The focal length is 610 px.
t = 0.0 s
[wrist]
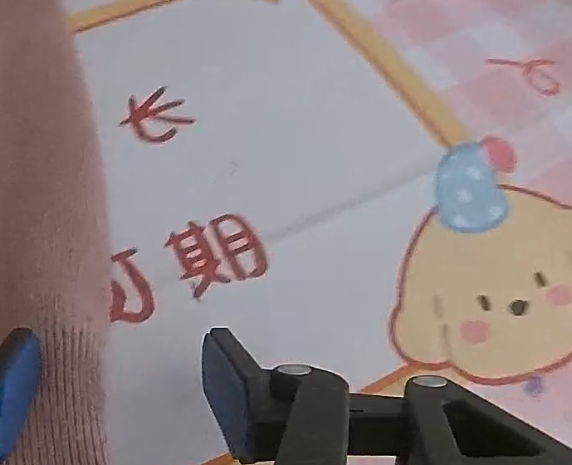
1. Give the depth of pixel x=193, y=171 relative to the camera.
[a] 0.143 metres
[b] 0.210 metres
[b]
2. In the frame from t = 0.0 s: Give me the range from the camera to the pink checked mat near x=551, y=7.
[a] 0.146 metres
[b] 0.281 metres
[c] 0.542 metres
[b]
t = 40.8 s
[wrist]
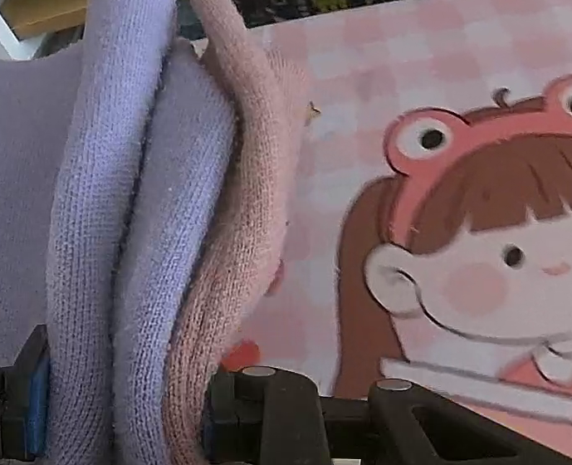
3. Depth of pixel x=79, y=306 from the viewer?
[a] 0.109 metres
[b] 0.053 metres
[a]
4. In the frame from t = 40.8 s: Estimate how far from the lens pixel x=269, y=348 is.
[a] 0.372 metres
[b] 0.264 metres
[b]
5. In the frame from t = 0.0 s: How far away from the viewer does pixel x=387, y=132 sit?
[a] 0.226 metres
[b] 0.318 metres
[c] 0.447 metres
[a]
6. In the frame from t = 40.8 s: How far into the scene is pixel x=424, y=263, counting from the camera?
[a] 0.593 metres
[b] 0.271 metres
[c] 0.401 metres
[b]
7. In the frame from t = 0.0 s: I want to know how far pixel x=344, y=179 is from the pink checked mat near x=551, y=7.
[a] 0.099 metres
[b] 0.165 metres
[b]
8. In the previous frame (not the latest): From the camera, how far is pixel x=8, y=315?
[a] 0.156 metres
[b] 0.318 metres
[a]
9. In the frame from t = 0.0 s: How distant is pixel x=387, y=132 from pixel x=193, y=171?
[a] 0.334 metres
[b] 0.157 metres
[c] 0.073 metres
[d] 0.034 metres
[c]
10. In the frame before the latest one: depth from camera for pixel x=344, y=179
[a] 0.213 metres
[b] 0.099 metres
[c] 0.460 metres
[a]
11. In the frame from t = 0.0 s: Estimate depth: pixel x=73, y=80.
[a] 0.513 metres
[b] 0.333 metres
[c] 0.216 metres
[c]
